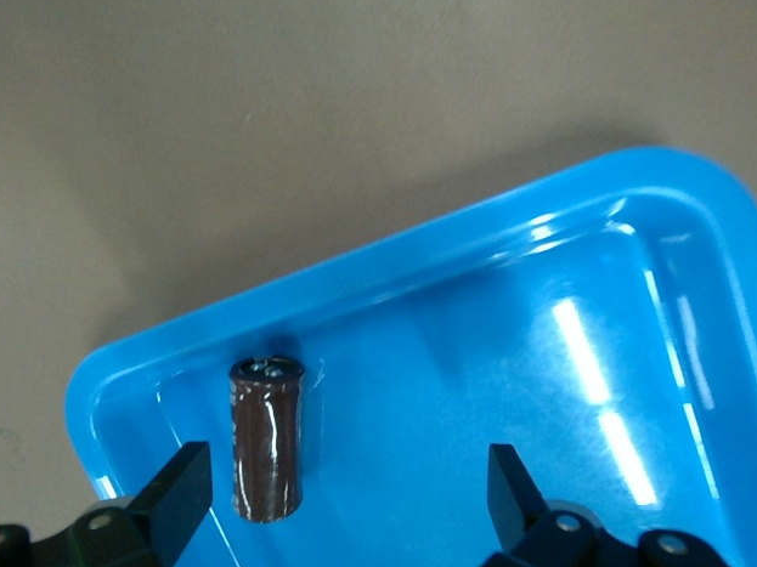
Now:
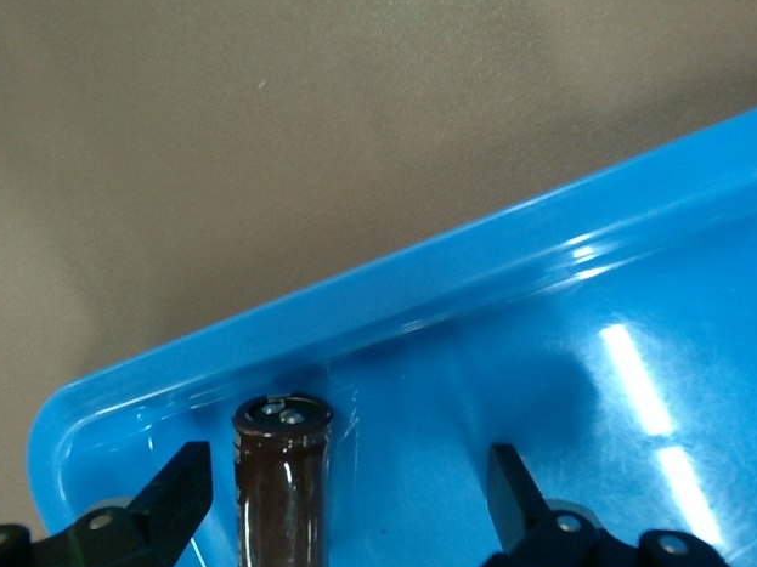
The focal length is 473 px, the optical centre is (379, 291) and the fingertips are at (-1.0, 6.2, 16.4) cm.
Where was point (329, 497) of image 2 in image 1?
[302, 433]
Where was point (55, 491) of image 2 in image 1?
[88, 431]
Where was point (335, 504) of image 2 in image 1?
[306, 439]
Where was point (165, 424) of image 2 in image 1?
[172, 380]
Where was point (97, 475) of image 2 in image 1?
[119, 420]
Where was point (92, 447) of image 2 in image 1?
[114, 399]
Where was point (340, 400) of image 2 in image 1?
[311, 360]
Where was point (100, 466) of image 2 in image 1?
[121, 413]
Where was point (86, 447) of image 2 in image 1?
[109, 399]
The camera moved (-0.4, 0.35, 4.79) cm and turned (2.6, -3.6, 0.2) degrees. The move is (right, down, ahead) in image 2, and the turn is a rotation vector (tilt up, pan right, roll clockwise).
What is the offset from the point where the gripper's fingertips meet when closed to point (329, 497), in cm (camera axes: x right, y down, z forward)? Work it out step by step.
In image 1: (302, 433)
Lens distortion: small
Without the rotation = (302, 433) rotated by (-2.6, 3.6, -0.2) degrees = (332, 456)
Shift in y = 456 − 497 = -41 px
Pixels from centre = 456 − 291 = 165 px
Depth = (focal length × move down − pixels from centre × move ahead) / shift = (473 × 0.35 − 165 × 4.79) / (-41) = (165.55 − 790.35) / (-41) = -624.8 / (-41) = 15.2 cm
Right of the camera = (x − centre x) × depth / focal length = (329 − 379) × 15.2 / 473 = -1.6 cm
Down from the camera = (y − centre y) × depth / focal length = (497 − 291) × 15.2 / 473 = 6.6 cm
Offset = (right, down, depth) − fingertips = (-1.6, 6.6, 15.2) − (-1.0, 6.2, 16.4) = (-0.6, 0.4, -1.2) cm
Between the fingers? yes
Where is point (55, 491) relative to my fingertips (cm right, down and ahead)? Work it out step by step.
In image 1: (88, 431)
Lens distortion: small
Without the rotation = (88, 431) rotated by (-2.6, 3.6, -0.2) degrees = (124, 450)
Shift in x = 124 − 55 = 69 px
Pixels from centre = 124 − 379 = -255 px
Depth = (focal length × move right − pixels from centre × move ahead) / shift = (473 × (-0.4) − (-255) × 4.79) / 69 = (-189.2 − (-1221.45)) / 69 = 1032.25 / 69 = 15.0 cm
Right of the camera = (x − centre x) × depth / focal length = (55 − 379) × 15.0 / 473 = -10.3 cm
Down from the camera = (y − centre y) × depth / focal length = (491 − 291) × 15.0 / 473 = 6.3 cm
Offset = (right, down, depth) − fingertips = (-10.3, 6.3, 15.0) − (-1.0, 6.2, 16.4) = (-9.3, 0.1, -1.4) cm
Between the fingers? no
